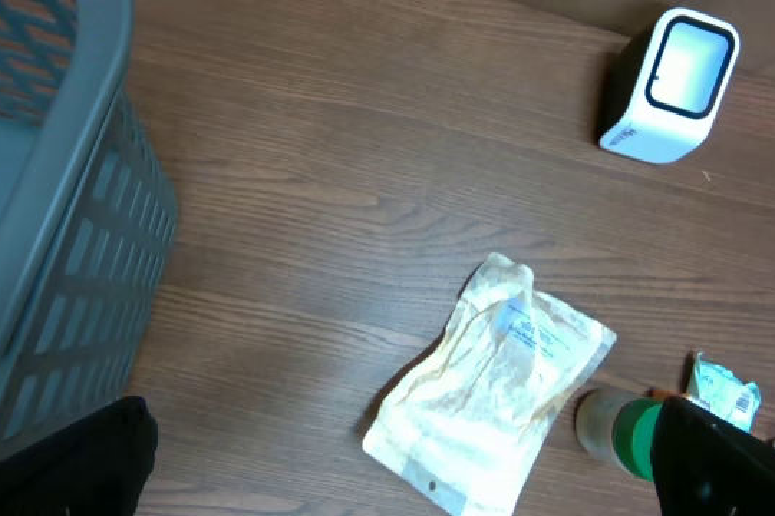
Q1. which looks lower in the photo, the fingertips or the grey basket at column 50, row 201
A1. In the photo, the fingertips appear lower than the grey basket at column 50, row 201.

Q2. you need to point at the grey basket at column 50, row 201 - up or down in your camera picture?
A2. Shift up.

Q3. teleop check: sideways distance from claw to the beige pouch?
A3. 7.7 centimeters to the right, approximately.

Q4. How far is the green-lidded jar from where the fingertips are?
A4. It measures 38.0 centimeters.

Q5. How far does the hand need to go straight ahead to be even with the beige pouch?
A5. Estimated 24.0 centimeters.

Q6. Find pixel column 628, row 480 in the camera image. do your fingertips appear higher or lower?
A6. The fingertips are higher in the camera image.

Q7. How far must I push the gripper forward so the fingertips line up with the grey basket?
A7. 7.9 centimeters from the fingertips.

